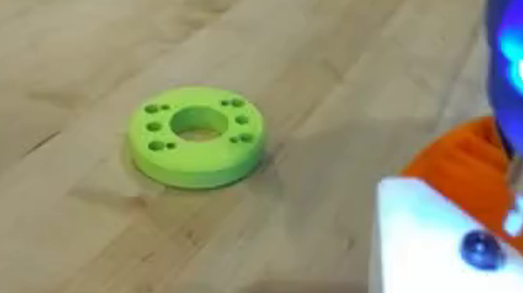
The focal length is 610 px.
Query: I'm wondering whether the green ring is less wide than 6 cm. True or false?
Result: false
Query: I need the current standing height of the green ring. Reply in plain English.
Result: I'd say 2.2 cm.
